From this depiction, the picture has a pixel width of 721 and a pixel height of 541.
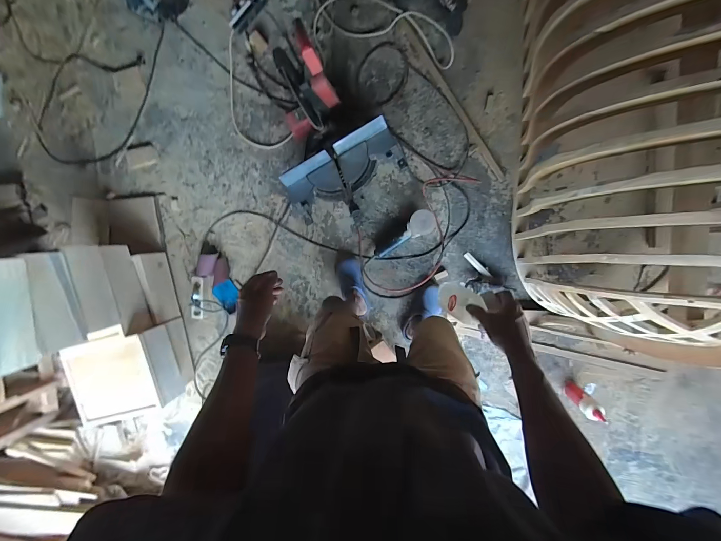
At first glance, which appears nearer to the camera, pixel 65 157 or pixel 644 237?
pixel 644 237

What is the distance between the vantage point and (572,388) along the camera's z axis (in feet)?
4.192

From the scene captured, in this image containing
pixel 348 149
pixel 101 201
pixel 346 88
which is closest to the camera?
pixel 348 149

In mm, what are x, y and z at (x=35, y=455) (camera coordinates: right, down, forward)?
(-1391, 791, 1386)

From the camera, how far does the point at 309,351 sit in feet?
2.327

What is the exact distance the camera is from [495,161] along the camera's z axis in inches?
50.07

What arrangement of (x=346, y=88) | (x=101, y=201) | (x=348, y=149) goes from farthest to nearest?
1. (x=101, y=201)
2. (x=346, y=88)
3. (x=348, y=149)

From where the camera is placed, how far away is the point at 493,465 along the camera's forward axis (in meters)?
0.503

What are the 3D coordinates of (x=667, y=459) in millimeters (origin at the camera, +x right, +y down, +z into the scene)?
(1191, 731, 1256)

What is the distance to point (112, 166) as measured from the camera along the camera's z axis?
141.0 centimetres

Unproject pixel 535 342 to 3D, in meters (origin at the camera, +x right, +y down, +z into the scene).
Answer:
(0.708, 0.289, 1.309)

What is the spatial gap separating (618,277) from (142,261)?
186.0cm

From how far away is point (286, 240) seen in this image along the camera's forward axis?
1397 mm

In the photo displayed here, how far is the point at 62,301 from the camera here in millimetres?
982

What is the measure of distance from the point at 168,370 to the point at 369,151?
1.140m

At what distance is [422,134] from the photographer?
1.284m

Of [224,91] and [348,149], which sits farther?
[224,91]

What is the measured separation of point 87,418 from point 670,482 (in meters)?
2.241

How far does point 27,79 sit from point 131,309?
109.9cm

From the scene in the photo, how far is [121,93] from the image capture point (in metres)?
1.361

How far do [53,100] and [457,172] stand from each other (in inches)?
67.90

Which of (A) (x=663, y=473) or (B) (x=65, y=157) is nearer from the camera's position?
(A) (x=663, y=473)

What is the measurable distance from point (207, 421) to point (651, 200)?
4.943ft
